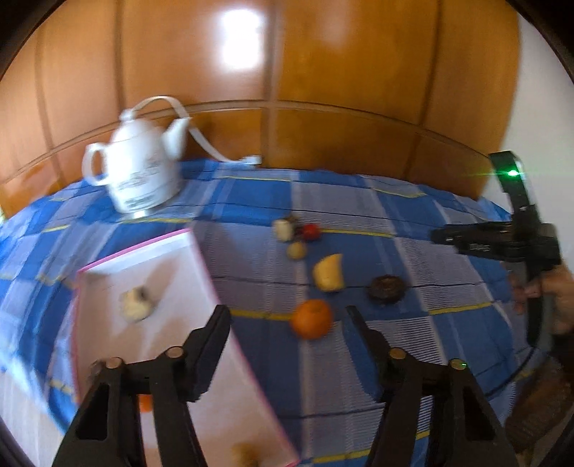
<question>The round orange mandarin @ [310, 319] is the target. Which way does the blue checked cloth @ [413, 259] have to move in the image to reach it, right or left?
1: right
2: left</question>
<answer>2</answer>
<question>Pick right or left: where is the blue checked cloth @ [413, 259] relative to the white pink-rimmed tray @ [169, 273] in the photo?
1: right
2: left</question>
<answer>1</answer>
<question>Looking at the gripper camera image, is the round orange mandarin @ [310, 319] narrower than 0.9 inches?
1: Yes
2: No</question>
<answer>2</answer>
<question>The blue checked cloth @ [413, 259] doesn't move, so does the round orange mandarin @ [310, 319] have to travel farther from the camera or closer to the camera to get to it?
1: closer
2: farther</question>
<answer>2</answer>
